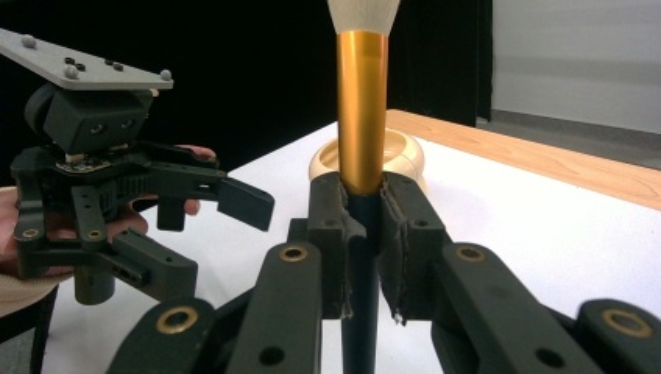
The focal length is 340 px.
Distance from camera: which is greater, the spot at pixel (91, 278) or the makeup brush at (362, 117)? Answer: The spot at pixel (91, 278)
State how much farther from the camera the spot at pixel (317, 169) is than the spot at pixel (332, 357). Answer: 4.2 cm
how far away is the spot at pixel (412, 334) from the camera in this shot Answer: 24.6 cm
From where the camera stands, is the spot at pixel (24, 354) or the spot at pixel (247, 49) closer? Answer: The spot at pixel (24, 354)
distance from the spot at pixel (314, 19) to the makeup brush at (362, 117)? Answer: 100.4 cm
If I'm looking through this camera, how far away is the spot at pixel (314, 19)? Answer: 97.2 cm
